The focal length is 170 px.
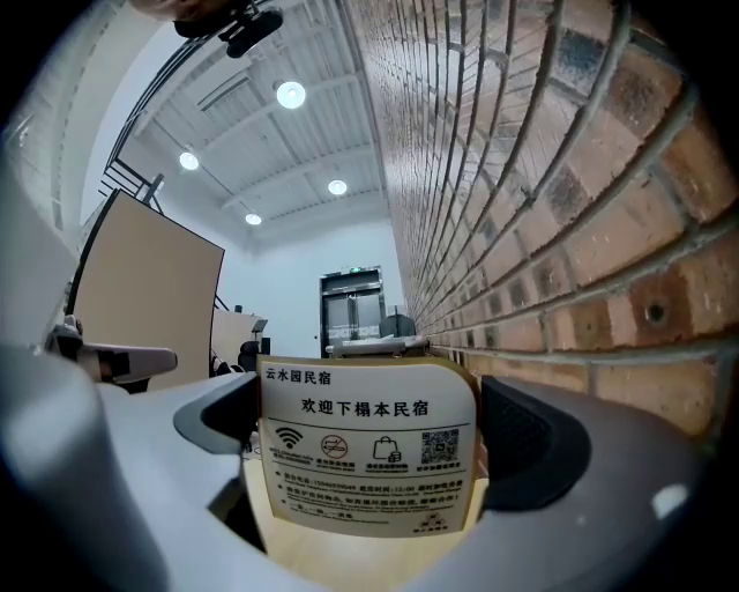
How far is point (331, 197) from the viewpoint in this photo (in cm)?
546.5

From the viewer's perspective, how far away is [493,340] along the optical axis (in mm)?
303

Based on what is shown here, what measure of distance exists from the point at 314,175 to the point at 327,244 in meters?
2.152

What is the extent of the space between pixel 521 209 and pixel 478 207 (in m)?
0.126

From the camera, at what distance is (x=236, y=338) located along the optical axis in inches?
118.28

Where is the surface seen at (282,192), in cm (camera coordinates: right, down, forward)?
(-274.9, -320.8, 479.3)

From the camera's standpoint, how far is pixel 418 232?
1.004m

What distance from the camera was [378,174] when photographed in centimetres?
432.1

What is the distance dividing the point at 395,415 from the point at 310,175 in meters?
5.876

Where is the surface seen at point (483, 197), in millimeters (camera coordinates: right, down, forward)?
(211, -176, 262)

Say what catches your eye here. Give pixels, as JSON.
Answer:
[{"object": "card", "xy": [367, 445]}]

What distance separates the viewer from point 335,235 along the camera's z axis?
529.0 centimetres

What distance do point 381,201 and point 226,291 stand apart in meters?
5.667

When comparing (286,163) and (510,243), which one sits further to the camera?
(286,163)

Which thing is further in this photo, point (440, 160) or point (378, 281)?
point (378, 281)

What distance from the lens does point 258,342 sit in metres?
1.947

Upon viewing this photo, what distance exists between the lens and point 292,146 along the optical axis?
3502 mm

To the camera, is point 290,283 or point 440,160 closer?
point 440,160
